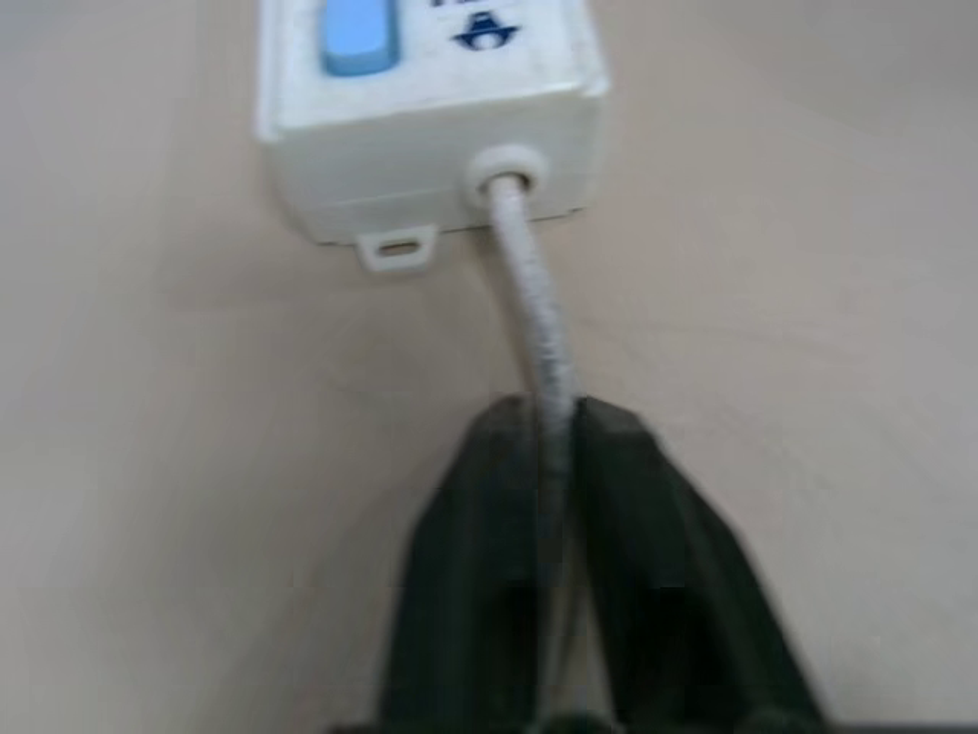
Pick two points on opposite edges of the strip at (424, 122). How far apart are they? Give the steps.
Real span ≈ 6.0 cm
Endpoints: (255, 122), (601, 122)
Span in pixels = 601 - 255 = 346 px
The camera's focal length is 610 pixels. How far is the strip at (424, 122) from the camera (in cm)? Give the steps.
Depth = focal length * real span / span in pixels = 610 * 6.0 / 346 = 10.6 cm
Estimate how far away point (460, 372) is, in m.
0.116
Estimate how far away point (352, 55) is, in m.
0.100
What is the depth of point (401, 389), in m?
0.116
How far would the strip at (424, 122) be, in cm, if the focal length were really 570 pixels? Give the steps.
Depth = focal length * real span / span in pixels = 570 * 6.0 / 346 = 9.9 cm
